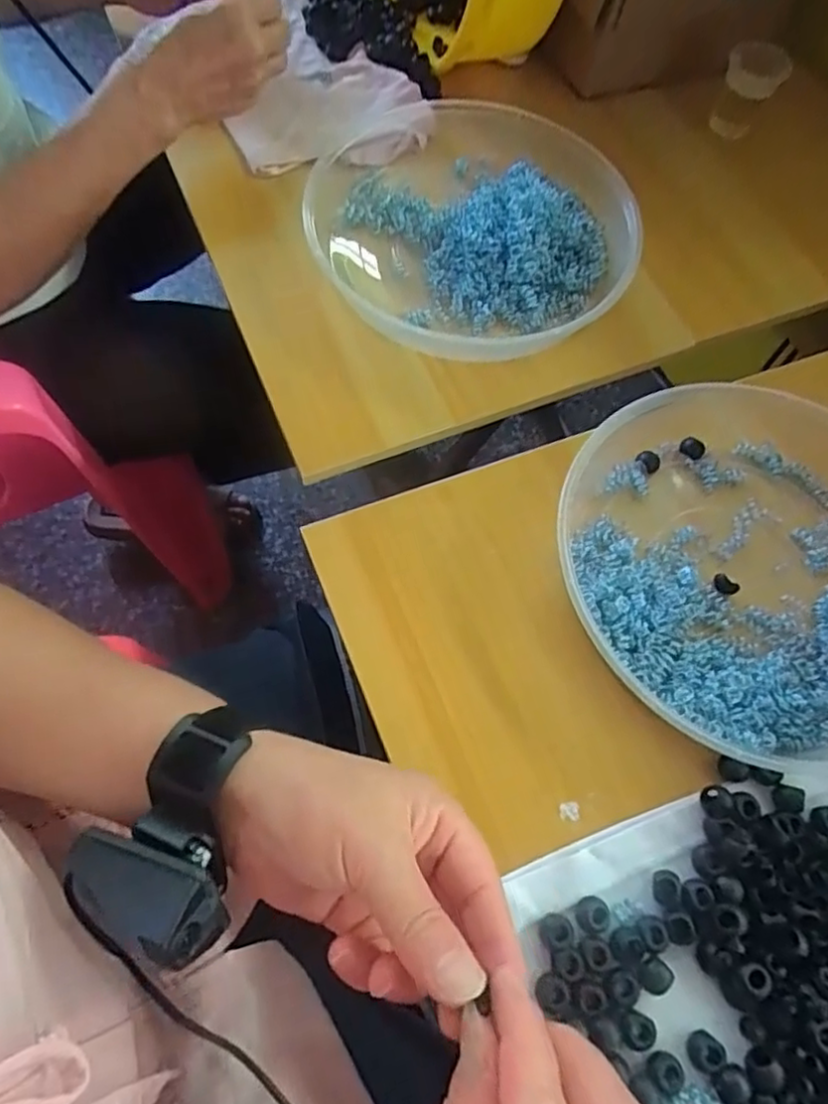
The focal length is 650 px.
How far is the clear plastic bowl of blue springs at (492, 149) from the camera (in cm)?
47.9
